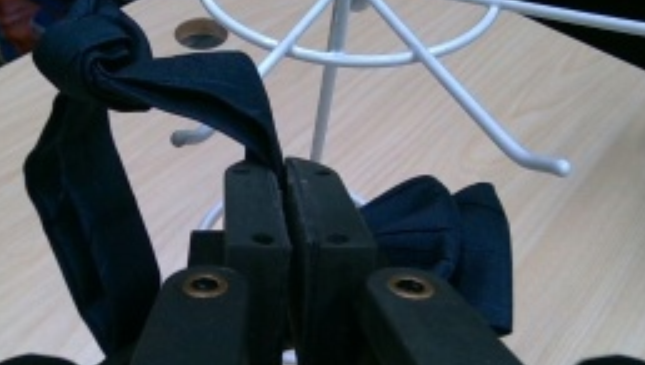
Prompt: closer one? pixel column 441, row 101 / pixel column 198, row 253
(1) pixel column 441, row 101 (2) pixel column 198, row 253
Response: (2)

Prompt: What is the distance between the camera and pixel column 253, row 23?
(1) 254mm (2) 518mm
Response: (2)

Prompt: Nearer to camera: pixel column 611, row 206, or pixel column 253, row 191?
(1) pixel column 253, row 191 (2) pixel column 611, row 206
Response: (1)

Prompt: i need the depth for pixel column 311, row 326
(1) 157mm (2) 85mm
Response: (2)

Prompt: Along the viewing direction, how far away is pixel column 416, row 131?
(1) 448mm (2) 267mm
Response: (1)

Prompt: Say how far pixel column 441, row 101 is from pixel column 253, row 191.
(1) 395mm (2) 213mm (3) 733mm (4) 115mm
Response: (1)

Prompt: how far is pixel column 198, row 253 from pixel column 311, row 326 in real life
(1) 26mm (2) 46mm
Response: (1)

